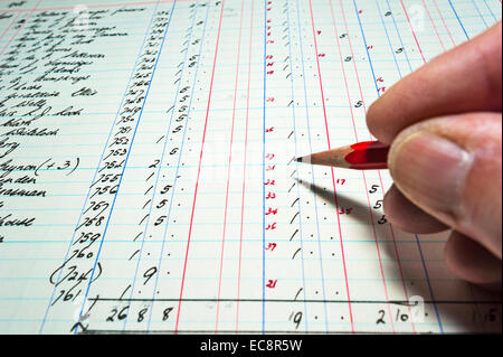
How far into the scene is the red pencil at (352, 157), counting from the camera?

135 millimetres

